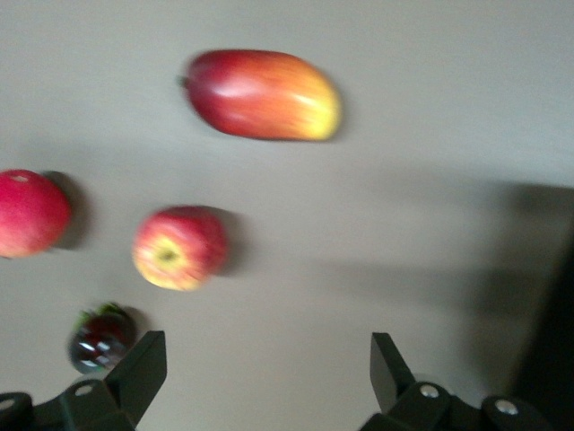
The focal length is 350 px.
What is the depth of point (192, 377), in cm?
36.6
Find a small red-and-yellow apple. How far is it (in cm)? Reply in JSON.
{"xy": [180, 242], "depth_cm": 26.8}
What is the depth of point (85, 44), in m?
0.31
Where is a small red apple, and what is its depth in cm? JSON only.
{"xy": [34, 206], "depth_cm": 29.8}
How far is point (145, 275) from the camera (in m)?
0.28
